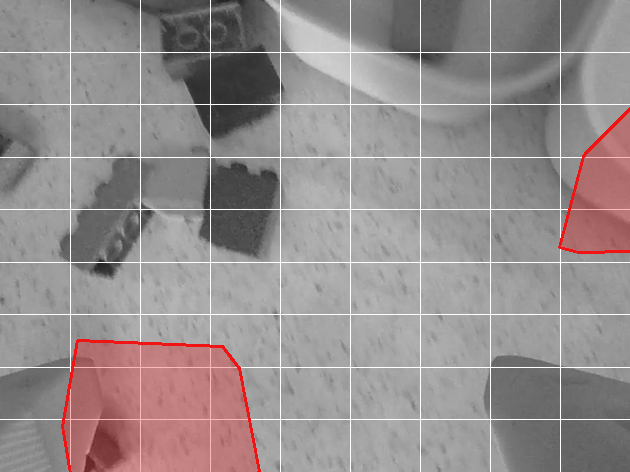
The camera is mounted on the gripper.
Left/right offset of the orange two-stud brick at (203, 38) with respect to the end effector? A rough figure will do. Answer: Probably 0.05 m to the left.
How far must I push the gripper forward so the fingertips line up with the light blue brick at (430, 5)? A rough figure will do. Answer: Something like 0.19 m.
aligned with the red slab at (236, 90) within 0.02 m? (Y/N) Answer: N
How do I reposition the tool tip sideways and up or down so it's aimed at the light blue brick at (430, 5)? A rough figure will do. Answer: About 0.07 m to the right and 0.06 m up.
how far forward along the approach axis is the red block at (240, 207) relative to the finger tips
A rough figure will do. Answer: About 0.13 m, forward only.
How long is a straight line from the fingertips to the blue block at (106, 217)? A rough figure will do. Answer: Around 0.17 m, I'd say.
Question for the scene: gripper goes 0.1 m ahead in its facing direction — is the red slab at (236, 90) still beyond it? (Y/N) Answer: Y
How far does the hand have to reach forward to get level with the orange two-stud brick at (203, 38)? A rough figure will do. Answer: I'd say 0.21 m.
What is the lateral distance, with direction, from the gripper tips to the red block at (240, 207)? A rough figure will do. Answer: My estimate is 0.02 m to the left.
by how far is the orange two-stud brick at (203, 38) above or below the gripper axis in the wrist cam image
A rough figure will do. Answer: Shift 0.04 m up to line up.
